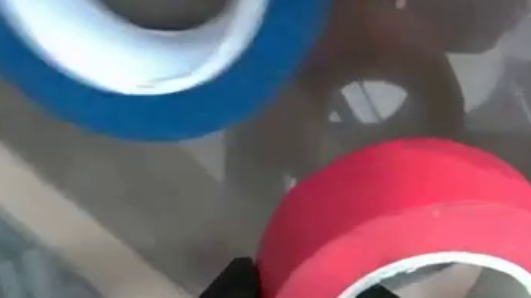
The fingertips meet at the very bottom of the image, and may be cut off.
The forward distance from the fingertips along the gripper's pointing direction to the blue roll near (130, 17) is 1.9 centimetres.
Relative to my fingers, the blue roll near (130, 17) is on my left.
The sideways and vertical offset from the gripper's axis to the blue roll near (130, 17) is 3.7 centimetres to the left and 5.5 centimetres up.
